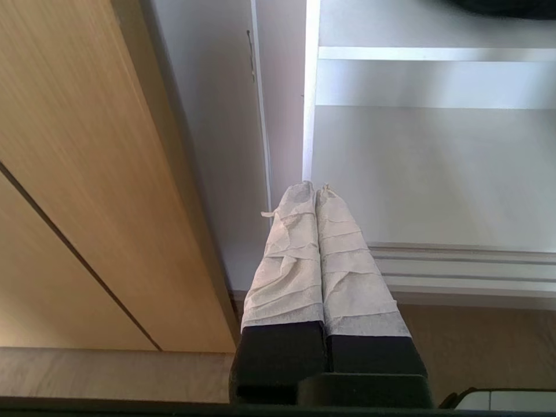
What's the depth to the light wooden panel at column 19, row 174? ~33.6 cm.
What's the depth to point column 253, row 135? ~43.2 cm.
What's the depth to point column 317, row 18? ~32.8 cm.
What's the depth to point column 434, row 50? ~45.7 cm.
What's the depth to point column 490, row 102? ~101.5 cm.
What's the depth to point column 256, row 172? ~48.1 cm.
